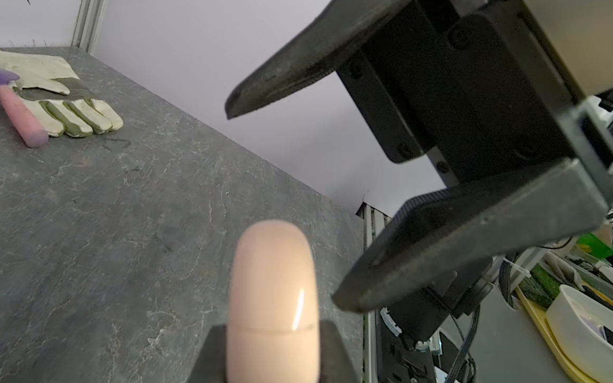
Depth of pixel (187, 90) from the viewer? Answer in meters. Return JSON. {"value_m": 0.751}
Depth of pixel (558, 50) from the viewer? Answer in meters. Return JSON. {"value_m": 0.120}
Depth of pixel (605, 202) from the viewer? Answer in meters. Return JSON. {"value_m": 0.110}
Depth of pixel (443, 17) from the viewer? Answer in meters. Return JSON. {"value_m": 0.122}
